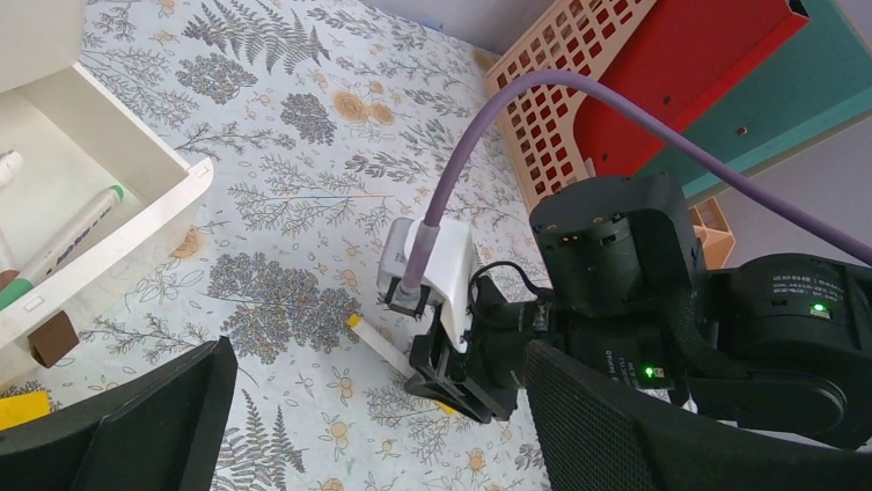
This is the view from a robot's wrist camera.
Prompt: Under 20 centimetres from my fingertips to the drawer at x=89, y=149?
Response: nope

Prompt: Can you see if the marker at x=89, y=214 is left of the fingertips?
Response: yep

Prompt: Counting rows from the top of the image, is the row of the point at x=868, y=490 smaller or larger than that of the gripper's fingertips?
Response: larger

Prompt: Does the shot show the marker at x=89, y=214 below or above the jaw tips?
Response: above

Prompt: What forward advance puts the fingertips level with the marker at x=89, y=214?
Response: roughly 15.6 centimetres

